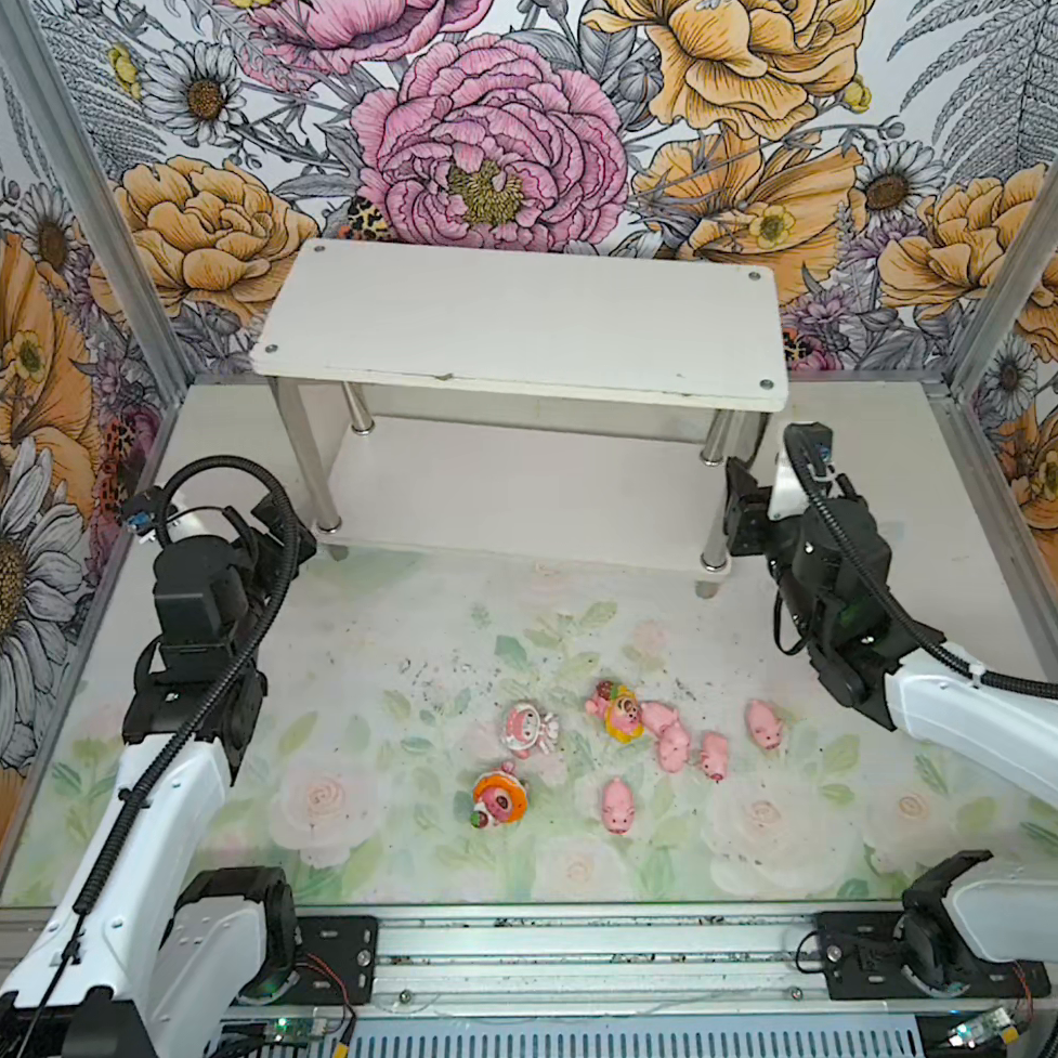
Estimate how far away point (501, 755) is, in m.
0.871
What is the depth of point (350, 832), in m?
0.826
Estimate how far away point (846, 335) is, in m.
1.231
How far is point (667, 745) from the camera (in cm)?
85.3
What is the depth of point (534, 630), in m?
0.973
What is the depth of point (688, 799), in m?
0.846
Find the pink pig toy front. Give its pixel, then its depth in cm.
(618, 806), 82.3 cm
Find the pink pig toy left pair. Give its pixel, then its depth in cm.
(673, 744), 85.3 cm
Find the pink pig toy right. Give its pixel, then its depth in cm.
(762, 722), 88.3 cm
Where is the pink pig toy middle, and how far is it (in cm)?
(716, 748), 87.7 cm
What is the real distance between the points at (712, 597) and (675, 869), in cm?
31.3
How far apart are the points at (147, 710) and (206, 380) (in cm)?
76.3
